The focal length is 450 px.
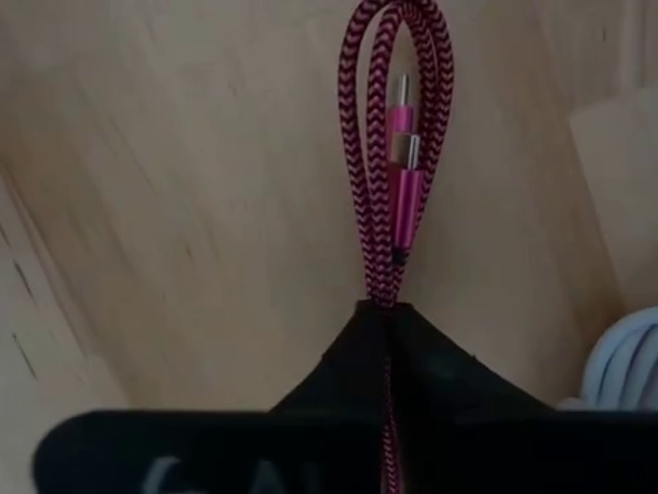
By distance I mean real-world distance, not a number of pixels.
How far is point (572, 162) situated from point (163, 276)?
0.111 m

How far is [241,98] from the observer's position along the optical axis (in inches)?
4.44

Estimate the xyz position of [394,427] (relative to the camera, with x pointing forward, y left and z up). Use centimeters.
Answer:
(9.1, -1.4, -3.7)

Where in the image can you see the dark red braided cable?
(379, 151)

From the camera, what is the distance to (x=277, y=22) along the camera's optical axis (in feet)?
0.360

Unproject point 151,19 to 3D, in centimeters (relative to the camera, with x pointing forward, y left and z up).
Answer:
(11.1, 4.4, 5.6)

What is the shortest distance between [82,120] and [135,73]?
1.8 cm

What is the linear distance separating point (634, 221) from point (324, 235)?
0.268 feet

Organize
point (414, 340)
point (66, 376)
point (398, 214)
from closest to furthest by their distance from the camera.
1. point (414, 340)
2. point (398, 214)
3. point (66, 376)

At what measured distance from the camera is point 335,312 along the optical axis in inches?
4.71

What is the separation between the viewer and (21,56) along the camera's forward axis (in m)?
0.114

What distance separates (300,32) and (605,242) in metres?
0.095

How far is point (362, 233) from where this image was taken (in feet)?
0.347

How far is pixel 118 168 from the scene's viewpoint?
0.384 feet

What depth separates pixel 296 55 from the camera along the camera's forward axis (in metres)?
0.111

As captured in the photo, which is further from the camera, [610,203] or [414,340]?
[610,203]

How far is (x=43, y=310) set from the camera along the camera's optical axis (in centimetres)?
12.4
